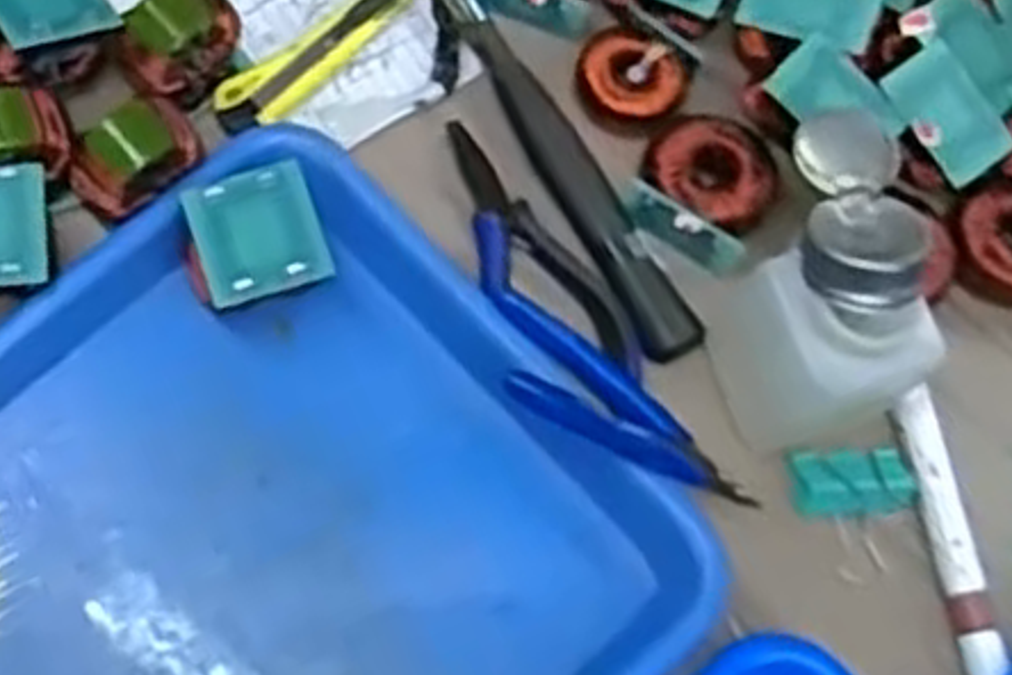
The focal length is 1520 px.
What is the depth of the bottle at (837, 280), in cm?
54.2
